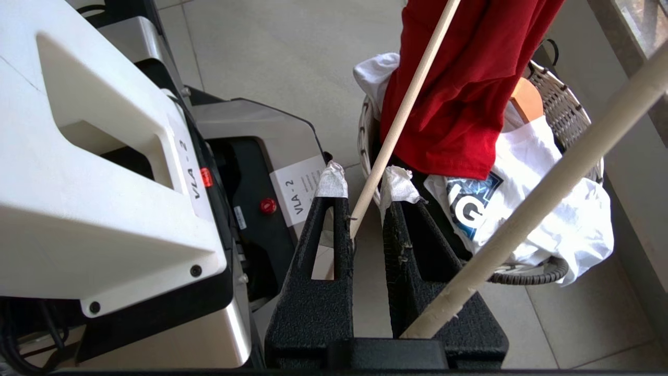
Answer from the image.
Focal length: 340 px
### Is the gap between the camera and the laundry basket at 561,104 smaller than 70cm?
yes

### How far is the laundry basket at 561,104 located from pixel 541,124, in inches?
around 3.0in

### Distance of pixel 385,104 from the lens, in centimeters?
around 52.5cm

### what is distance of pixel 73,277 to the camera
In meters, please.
around 0.223m

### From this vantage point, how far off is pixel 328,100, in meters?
around 0.903m

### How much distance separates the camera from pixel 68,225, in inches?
around 5.7in

